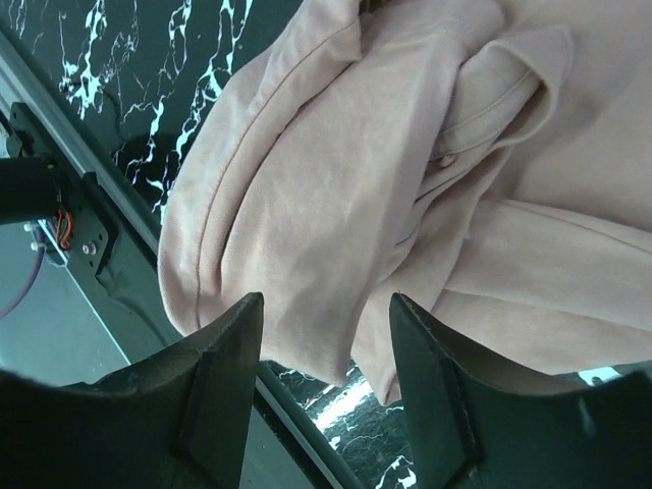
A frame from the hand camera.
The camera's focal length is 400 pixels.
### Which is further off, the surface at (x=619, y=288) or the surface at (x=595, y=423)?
The surface at (x=619, y=288)

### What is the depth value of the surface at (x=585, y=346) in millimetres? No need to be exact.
Approximately 184 mm

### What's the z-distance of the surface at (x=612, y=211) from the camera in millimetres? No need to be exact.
Approximately 168 mm

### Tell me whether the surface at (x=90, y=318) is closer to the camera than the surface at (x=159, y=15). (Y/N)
N

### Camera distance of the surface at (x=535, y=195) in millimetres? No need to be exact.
Approximately 182 mm

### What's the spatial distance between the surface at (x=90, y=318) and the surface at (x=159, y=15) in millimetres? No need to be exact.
Approximately 328 mm

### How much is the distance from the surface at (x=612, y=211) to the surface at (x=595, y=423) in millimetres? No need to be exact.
Approximately 161 mm

